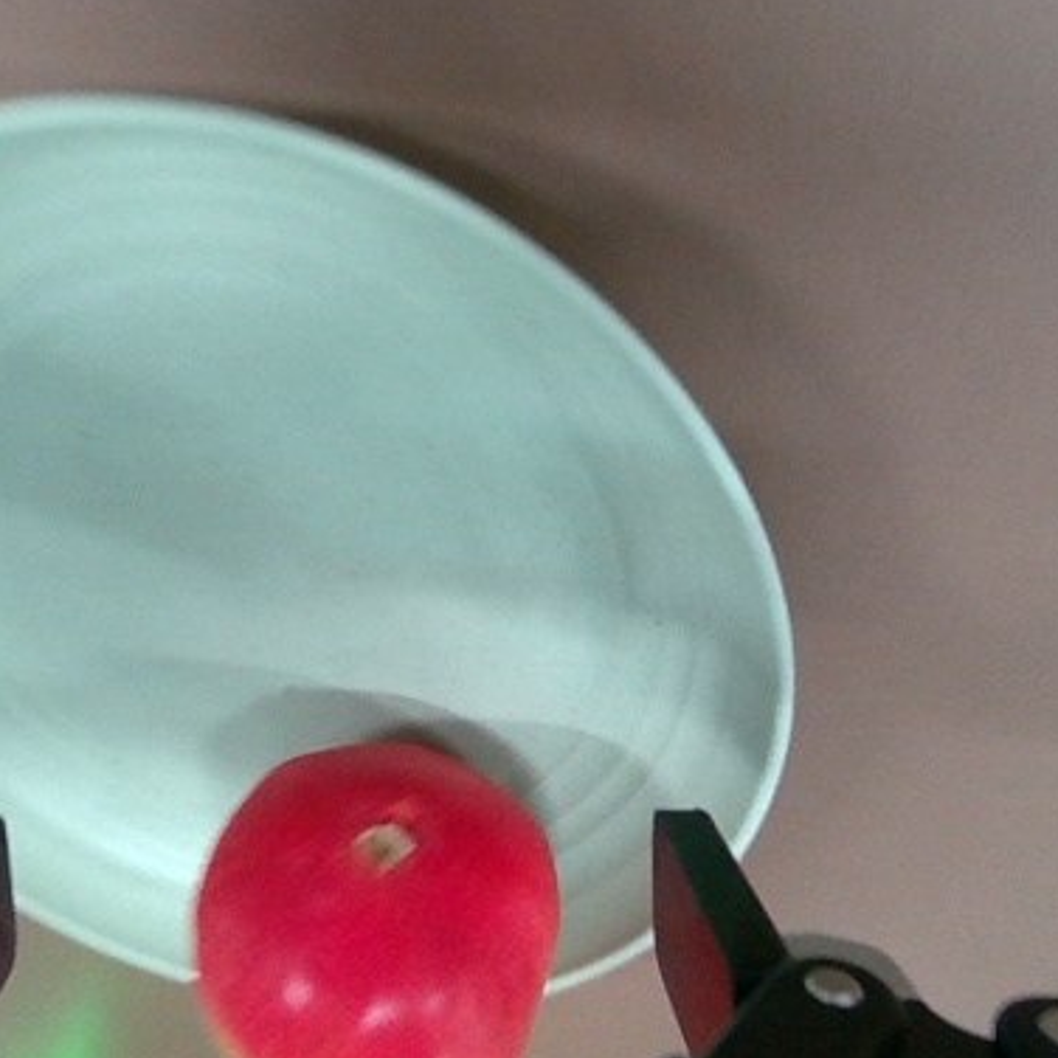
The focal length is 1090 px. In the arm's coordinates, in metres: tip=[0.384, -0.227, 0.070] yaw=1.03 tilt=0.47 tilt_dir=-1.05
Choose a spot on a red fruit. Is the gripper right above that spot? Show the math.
Red fruit: at (375, 924)
Where the gripper would land: (434, 559)
Offset right in the image ≈ 0.003 m
Offset up in the image ≈ -0.034 m
Image right, in the arm's axes = (cos(yaw), sin(yaw)) = (cos(1.03), sin(1.03)) = (0.515, 0.857)
Image up, in the arm's axes = (-sin(yaw), cos(yaw)) = (-0.857, 0.515)
Move = offset right × image right + offset up × image up = 0.003 × (0.515, 0.857) + (-0.034) × (-0.857, 0.515) = (0.031, -0.015) m
Target = tip + move = (0.384, -0.227) + (0.031, -0.015) = (0.415, -0.242) m
Distance to move = √(0.031² + (-0.015)²) = 0.034 m
Lined up (within 0.02 m)? 0.034 ≥ 0.02, so no
